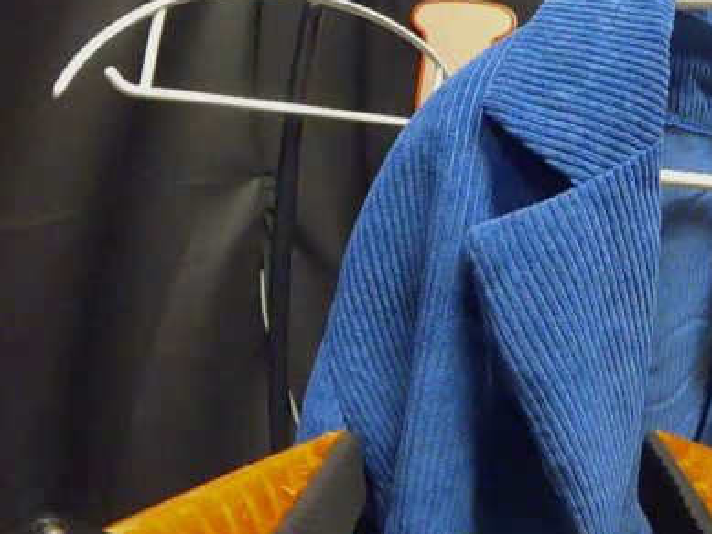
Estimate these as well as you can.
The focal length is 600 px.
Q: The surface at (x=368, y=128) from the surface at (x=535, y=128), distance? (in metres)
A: about 0.735 m
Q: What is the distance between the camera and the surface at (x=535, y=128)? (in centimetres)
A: about 18.1 cm
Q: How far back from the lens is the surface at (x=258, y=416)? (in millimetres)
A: about 1067 mm
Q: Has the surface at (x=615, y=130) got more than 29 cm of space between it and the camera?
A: no
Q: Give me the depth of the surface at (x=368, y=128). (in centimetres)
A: about 89.0 cm
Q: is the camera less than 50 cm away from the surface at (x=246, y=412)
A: no
